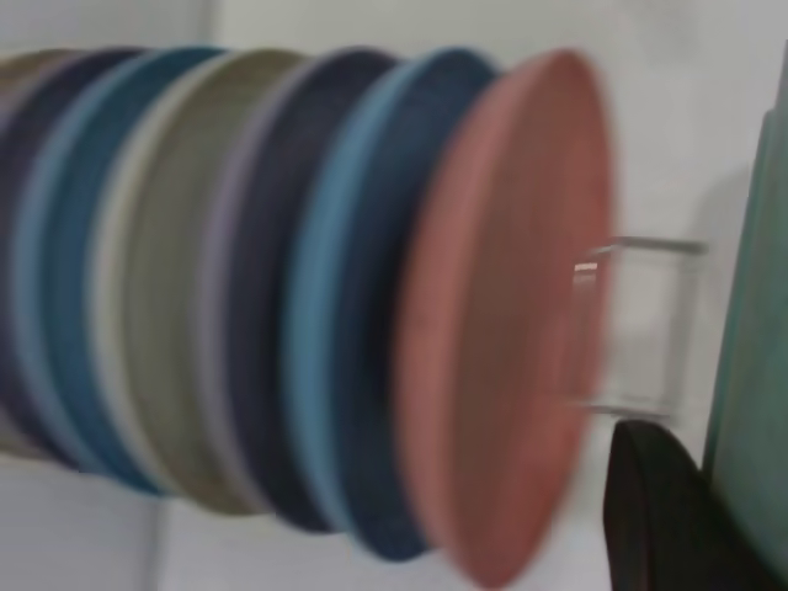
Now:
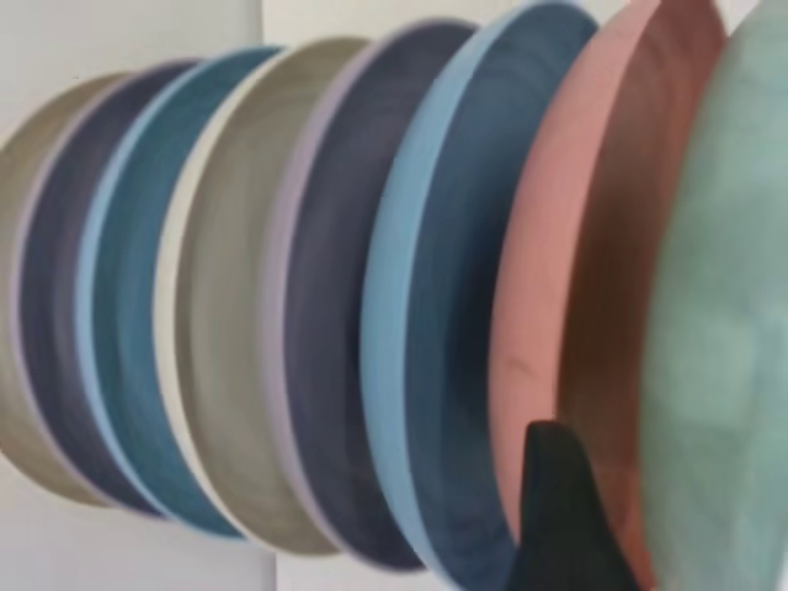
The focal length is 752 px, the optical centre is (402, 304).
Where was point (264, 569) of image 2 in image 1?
[133, 538]
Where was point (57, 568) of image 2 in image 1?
out of view
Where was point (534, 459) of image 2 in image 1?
on the gripper
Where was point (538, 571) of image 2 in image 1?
on the gripper
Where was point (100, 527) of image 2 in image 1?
out of view
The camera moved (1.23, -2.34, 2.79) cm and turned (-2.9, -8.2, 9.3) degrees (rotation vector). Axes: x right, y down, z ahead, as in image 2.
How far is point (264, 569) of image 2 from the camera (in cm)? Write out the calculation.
Match in image 1: (133, 538)
Lens distortion: small
Corrected for the turn = (133, 538) rotated by (2.9, 8.2, -9.3) degrees = (287, 519)
Disparity in y = 519 - 569 = -50 px
Pixels from centre = 519 - 304 = 215 px
Depth = (focal length * move down - pixels from centre * move ahead) / disparity = (752 * (-2.34) - 215 * 2.79) / (-50) = (-1759.68 - 599.85) / (-50) = -2359.53 / (-50) = 47.2 cm
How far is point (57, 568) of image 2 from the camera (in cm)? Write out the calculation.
Match in image 1: out of view, so can't triangulate
Depth by eye ~ 49.0 cm
